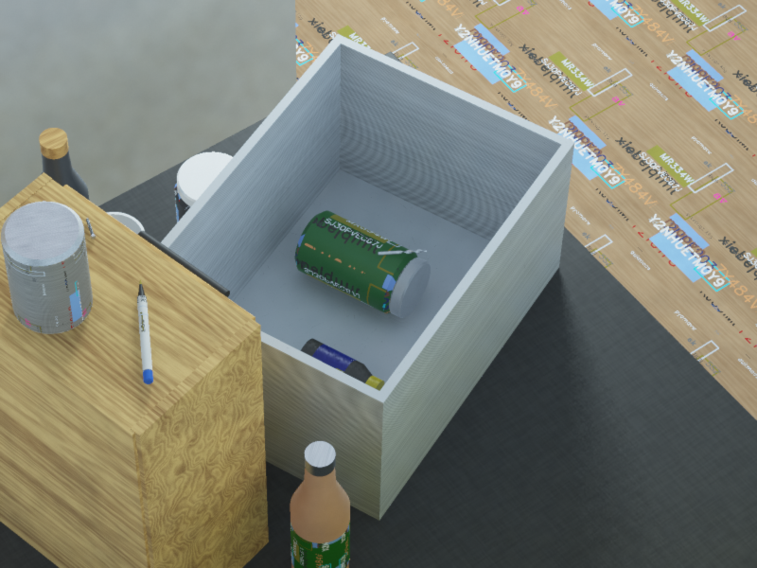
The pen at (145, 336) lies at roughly 2.17 metres from the camera.
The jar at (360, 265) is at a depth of 2.64 metres.
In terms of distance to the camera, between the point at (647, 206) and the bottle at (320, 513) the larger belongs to the point at (647, 206).
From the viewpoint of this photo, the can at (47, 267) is 2.10 metres away.
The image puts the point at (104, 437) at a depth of 2.17 metres.
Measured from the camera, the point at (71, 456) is 2.25 metres away.
